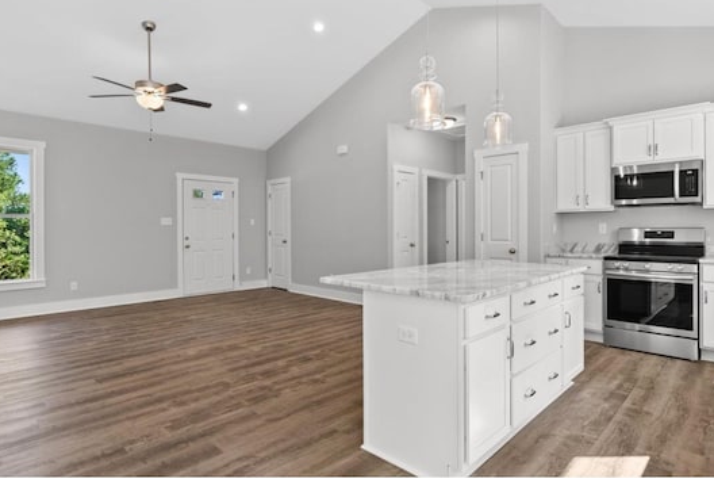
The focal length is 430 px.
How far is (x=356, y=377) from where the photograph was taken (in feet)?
11.4

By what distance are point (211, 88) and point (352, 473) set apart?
5730 millimetres

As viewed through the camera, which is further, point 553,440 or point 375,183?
point 375,183

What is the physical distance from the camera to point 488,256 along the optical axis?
5047mm

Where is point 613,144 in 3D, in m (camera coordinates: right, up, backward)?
(2.70, 1.00, -4.28)

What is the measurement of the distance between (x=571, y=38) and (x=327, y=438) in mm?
5097

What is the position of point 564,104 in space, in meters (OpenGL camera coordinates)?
(2.53, 1.63, -4.98)

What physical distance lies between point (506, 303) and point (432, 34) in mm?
4541

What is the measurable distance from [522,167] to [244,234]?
5.44 meters

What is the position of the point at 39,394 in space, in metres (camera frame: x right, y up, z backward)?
(-2.31, -1.13, -3.32)

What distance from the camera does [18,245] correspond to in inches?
241

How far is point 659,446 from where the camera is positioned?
2273 millimetres

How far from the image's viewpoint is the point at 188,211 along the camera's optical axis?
7.59 metres

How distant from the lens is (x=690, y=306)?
12.0 ft

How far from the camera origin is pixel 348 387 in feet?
10.7

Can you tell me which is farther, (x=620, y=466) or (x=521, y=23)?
(x=521, y=23)

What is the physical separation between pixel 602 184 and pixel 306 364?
3584 millimetres

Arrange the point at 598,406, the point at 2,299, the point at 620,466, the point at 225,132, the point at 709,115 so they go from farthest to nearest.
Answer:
1. the point at 225,132
2. the point at 2,299
3. the point at 709,115
4. the point at 598,406
5. the point at 620,466

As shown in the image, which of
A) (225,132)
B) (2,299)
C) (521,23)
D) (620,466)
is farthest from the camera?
(225,132)

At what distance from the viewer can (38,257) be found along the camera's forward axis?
615cm

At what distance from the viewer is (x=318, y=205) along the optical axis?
7.40 m

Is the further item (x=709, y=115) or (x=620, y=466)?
(x=709, y=115)

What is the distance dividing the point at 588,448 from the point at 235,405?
7.23ft
